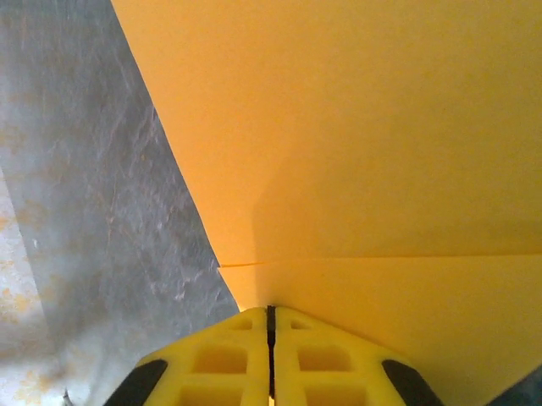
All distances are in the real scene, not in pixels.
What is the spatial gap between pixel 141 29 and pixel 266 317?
0.102m

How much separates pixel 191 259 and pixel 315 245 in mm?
64

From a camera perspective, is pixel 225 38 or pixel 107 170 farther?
pixel 107 170

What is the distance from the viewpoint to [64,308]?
365mm

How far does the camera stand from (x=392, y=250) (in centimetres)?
6.4

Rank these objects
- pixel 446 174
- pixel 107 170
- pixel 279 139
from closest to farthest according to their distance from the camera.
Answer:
pixel 446 174
pixel 279 139
pixel 107 170

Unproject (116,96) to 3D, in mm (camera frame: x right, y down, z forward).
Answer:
(-68, -45, 142)

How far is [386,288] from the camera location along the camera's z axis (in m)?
0.067

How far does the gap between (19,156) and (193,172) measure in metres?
0.364

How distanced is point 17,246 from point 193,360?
638 mm

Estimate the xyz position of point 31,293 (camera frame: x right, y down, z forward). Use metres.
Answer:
(-0.413, 0.160, 0.558)

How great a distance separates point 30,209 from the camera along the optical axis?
390mm

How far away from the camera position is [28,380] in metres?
0.543

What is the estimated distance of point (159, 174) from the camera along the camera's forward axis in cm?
12.9

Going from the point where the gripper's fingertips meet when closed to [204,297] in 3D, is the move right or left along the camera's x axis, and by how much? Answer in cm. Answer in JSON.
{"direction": "left", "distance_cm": 2.7}

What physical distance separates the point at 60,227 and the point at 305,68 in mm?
296

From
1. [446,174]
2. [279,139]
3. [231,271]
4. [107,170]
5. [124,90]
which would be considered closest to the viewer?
[446,174]

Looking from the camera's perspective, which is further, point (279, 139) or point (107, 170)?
point (107, 170)

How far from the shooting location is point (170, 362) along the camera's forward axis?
0.064 meters

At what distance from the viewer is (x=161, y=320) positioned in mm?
161

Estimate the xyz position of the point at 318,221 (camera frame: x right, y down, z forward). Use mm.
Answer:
(10, 5, 75)

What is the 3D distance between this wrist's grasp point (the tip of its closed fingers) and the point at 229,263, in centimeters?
2.4

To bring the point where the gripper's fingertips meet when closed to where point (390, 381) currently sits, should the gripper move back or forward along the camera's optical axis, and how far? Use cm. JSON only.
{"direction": "back", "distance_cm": 3.6}

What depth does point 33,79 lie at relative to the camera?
0.800 feet

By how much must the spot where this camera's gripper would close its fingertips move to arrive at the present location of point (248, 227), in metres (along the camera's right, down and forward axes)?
(-0.008, -0.028, 0.000)

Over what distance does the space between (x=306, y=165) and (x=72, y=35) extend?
0.161 metres
